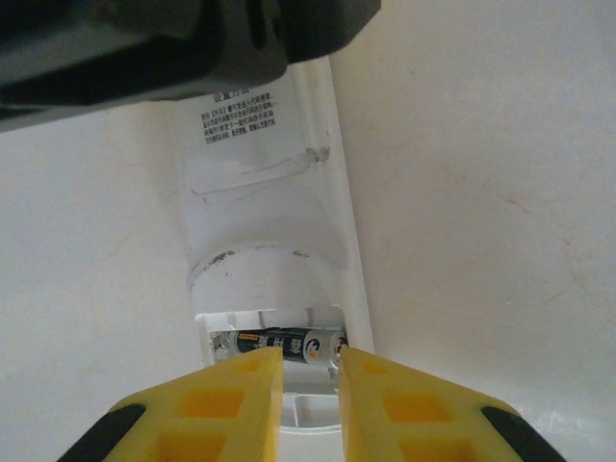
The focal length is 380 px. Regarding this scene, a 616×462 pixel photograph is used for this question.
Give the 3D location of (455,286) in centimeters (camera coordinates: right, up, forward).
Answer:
(4.3, -1.6, 11.0)

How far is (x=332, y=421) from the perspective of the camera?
118mm

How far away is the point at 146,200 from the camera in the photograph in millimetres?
147

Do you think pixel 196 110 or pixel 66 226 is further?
pixel 66 226

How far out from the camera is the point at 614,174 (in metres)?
0.093

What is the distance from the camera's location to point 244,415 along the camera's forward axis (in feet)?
0.204

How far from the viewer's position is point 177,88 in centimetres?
4.3

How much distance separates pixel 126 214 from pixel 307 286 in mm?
89

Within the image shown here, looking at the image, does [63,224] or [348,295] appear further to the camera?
[63,224]

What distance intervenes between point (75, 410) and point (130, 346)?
54 mm

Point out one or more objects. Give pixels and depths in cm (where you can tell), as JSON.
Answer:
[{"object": "batteries", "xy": [284, 344]}, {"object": "white remote control", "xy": [265, 192], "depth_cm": 11.0}]

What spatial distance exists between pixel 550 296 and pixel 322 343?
63 mm

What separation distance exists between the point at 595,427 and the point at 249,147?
0.400ft

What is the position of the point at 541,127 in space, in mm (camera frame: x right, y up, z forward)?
(61, 27, 97)

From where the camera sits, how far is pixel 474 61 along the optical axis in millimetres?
101

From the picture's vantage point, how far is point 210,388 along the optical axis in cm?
7.1

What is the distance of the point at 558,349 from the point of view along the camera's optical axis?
102 mm
